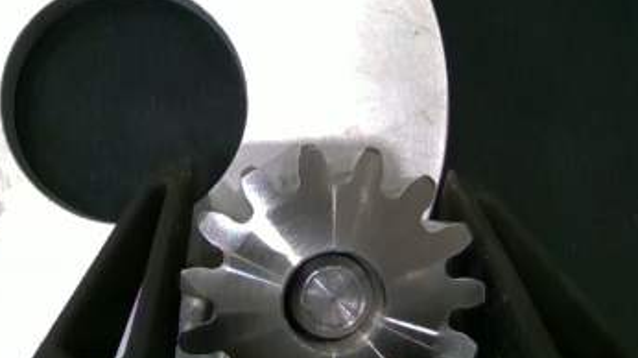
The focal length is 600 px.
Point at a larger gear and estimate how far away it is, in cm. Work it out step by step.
Position in the image: (334, 296)
Edges: (209, 301), (482, 301)
Size in pixels = 482 − 209 = 273 px
Real size ≈ 4.4 cm
Distance = focal length × real size / size in pixels = 600 × 4.4 / 273 = 9.7 cm
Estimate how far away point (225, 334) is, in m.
0.10
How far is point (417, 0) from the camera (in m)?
0.13
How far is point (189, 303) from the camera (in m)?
0.11
